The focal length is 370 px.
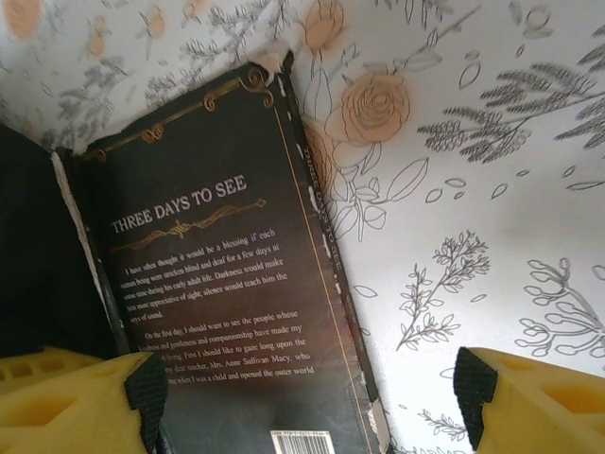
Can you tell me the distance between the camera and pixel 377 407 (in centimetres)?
15.4

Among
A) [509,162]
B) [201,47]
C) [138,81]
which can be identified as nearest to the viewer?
[509,162]

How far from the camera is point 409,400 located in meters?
0.15

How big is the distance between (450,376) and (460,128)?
0.09 m

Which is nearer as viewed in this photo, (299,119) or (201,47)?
(299,119)

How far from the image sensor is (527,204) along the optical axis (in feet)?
0.40

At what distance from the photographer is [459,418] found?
142mm

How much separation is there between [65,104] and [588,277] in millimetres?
276

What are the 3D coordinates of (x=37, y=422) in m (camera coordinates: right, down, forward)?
(-0.049, 0.036, 0.067)

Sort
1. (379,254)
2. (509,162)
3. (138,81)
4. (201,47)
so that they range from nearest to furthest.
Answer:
(509,162) < (379,254) < (201,47) < (138,81)

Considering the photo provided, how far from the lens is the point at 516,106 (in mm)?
119

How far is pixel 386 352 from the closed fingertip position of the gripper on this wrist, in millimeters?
69

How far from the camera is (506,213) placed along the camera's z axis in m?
0.12

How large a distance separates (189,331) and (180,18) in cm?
15.2

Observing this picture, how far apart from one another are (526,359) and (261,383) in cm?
12.2

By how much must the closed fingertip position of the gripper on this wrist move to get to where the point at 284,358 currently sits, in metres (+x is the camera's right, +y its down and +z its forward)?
(-0.011, 0.023, 0.071)

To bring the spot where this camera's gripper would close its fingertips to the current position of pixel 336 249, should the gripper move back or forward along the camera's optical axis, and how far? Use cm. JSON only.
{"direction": "forward", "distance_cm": 6.0}

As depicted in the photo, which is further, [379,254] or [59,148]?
[59,148]

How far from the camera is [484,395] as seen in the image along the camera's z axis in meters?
0.08

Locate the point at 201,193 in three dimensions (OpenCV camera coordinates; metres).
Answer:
(-0.047, -0.015, 0.169)

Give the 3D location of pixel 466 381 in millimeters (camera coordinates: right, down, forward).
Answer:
(39, 37, 88)

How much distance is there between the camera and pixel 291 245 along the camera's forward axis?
0.15 m

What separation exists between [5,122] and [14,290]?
0.492 ft

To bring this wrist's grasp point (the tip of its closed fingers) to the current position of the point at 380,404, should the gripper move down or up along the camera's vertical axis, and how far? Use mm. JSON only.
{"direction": "down", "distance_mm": 40}

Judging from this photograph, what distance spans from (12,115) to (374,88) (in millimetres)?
257

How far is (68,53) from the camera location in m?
0.22

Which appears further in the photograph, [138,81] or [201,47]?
[138,81]
